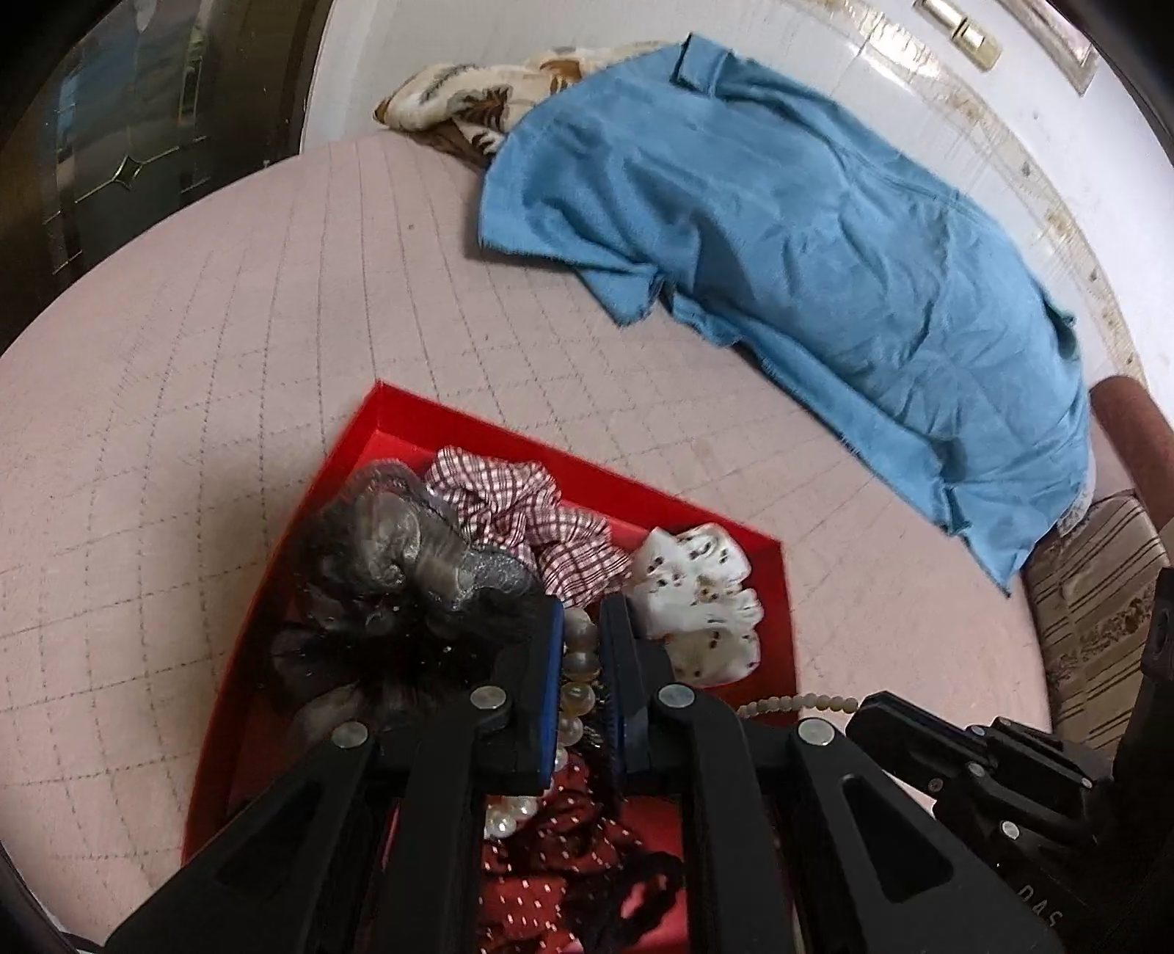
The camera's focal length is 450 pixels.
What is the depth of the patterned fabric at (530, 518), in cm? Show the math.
True size ~ 9.4 cm
Edges: (438, 453), (621, 583)
Apparent size = sqrt((621 - 438)**2 + (583 - 453)**2) = 224 px
Distance from the camera = focal length * true size / apparent size = 450 * 9.4 / 224 = 18.9 cm
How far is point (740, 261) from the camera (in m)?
0.383
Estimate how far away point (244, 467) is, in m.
0.173
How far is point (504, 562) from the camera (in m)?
0.140
